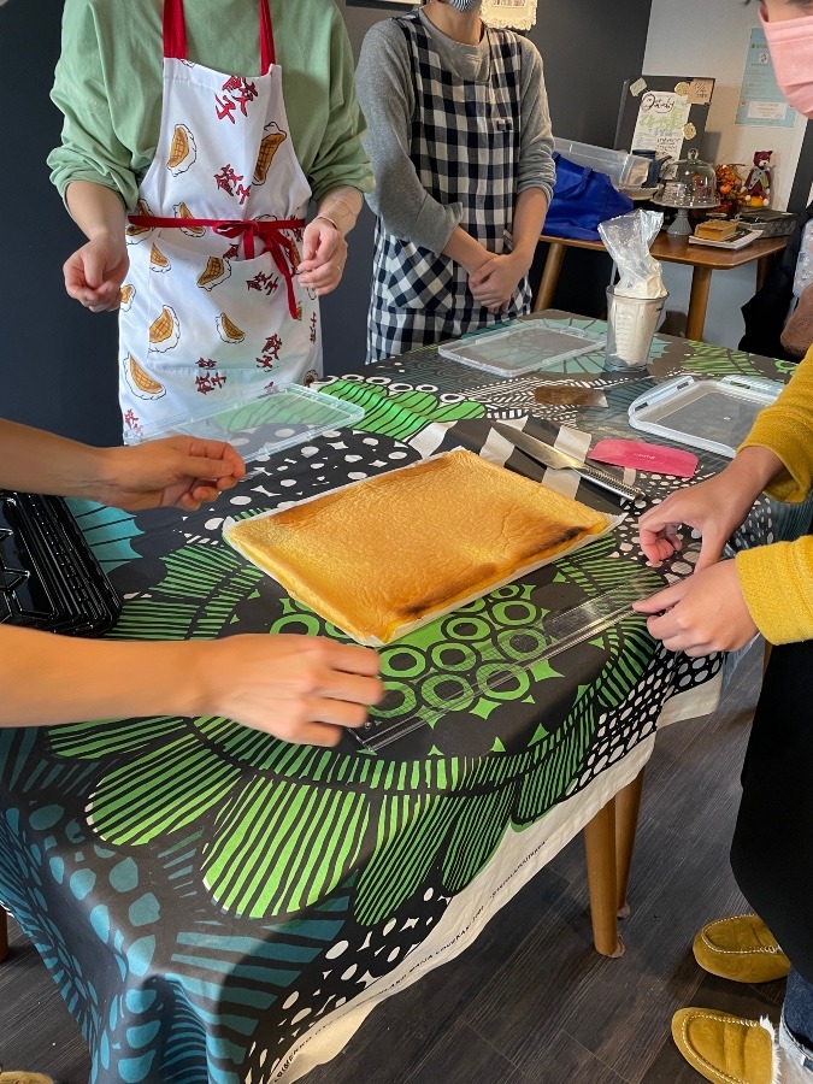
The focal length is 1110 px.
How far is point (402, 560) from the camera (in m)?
1.139
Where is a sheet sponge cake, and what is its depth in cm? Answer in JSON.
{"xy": [411, 541], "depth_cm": 116.8}
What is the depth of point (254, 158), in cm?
156.1
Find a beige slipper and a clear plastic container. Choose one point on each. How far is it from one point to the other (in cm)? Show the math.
Beige slipper: at (741, 950), depth ≈ 151.0 cm
Clear plastic container: at (263, 420), depth ≈ 145.8 cm
Offset in the image plane ≈ 96.1 cm
Depth offset = 151.0 − 145.8 = 5.2 cm
Straight-line distance = √(offset in the image plane² + depth offset²) = √(96.1² + 5.2²) = 96.2 cm
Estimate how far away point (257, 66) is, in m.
1.541
